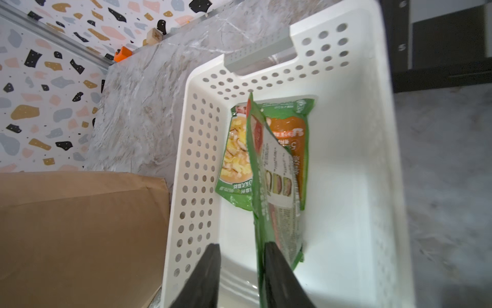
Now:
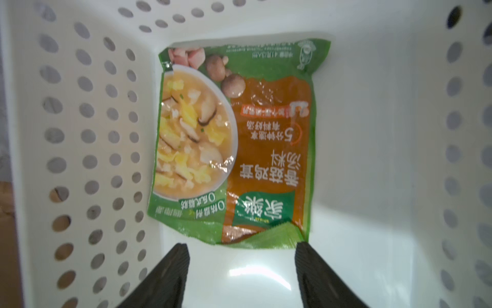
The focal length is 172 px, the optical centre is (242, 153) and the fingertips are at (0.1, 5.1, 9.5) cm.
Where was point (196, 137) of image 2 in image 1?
[245, 149]
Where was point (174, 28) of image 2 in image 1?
[239, 97]
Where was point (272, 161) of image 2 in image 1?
[284, 160]
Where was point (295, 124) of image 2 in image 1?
[296, 140]
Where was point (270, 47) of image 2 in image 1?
[283, 103]
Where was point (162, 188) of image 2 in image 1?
[224, 176]
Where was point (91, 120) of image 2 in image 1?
[201, 136]
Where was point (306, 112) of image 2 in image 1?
[301, 133]
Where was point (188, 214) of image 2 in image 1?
[237, 191]
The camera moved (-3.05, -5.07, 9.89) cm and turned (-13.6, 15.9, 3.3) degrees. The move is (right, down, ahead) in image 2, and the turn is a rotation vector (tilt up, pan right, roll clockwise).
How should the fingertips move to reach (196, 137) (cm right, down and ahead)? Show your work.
Same point in image 1: (245, 149)
Lens distortion: small
Corrected for the turn = (245, 149) rotated by (13.6, -15.9, -3.3) degrees = (194, 107)
Shift in y = 107 - 137 = -30 px
Pixels from centre = 107 - 153 = -46 px
Depth = (focal length × move down - pixels from centre × move ahead) / shift = (172 × (-5.07) - (-46) × 9.89) / (-30) = (-872.04 - (-454.94)) / (-30) = -417.1 / (-30) = 13.9 cm
Right of the camera = (x - centre x) × depth / focal length = (196 - 242) × 13.9 / 172 = -3.7 cm
Down from the camera = (y - centre y) × depth / focal length = (137 - 153) × 13.9 / 172 = -1.3 cm
From the fingertips = (right, down, depth) - fingertips = (-3.7, -1.3, 13.9) - (0.1, 5.1, 9.5) = (-3.8, -6.4, 4.4) cm
Between the fingers? no
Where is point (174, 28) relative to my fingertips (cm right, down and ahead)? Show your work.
Same point in image 1: (239, 97)
Lens distortion: small
Corrected for the turn = (239, 97) rotated by (13.6, -15.9, -3.3) degrees = (181, 44)
Shift in y = 44 - 28 = 16 px
Pixels from centre = 44 - 153 = -109 px
Depth = (focal length × move down - pixels from centre × move ahead) / shift = (172 × (-5.07) - (-109) × 9.89) / 16 = (-872.04 - (-1078.01)) / 16 = 205.97 / 16 = 12.9 cm
Right of the camera ≈ -5.2 cm
Down from the camera ≈ -8.7 cm
From the fingertips = (right, down, depth) - fingertips = (-5.2, -8.7, 12.9) - (0.1, 5.1, 9.5) = (-5.3, -13.8, 3.4) cm
Between the fingers? no
